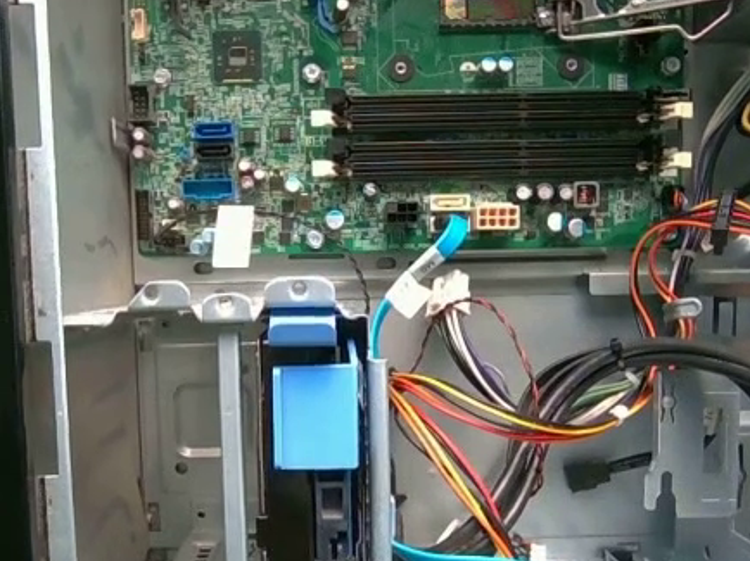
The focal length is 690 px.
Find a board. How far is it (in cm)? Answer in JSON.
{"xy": [185, 80], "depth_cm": 30.1}
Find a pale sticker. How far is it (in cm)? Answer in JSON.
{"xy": [232, 252], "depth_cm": 24.6}
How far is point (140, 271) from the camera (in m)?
0.312
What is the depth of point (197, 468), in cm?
32.9
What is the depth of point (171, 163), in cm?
30.3
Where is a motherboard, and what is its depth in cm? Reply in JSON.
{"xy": [358, 73], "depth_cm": 30.1}
